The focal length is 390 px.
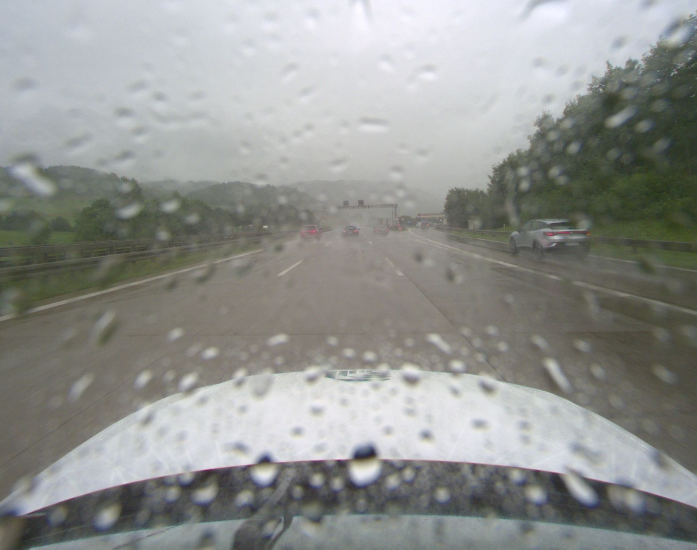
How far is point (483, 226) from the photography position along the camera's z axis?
184ft

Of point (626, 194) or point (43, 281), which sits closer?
point (43, 281)

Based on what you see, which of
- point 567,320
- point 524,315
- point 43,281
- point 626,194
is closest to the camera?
point 567,320

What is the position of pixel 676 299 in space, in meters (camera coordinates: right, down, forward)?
(6.24, 0.42, 7.52)

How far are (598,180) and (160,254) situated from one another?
2755 centimetres

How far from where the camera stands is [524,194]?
43.8 meters

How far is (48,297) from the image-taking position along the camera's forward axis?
366 inches

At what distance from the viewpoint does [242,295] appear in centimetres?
893

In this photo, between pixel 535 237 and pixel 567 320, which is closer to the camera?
pixel 567 320

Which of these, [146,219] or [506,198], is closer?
[506,198]

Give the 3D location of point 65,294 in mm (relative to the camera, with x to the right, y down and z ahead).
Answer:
(-6917, 413, 9766)

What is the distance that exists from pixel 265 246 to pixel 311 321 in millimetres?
25049

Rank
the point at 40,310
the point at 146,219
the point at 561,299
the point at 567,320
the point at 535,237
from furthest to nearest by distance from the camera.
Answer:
the point at 146,219, the point at 535,237, the point at 40,310, the point at 561,299, the point at 567,320

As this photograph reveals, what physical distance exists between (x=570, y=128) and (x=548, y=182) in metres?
6.29

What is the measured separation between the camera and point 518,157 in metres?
43.8

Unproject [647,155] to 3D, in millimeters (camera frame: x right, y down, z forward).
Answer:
(29180, -11561, 36683)

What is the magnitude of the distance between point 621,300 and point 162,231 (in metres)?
81.9

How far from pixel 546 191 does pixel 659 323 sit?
121 feet

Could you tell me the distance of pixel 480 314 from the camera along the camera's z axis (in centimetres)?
672

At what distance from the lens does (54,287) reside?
9955mm

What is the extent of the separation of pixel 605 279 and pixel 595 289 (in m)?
1.62

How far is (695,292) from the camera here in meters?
8.07

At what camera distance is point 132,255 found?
1490 centimetres
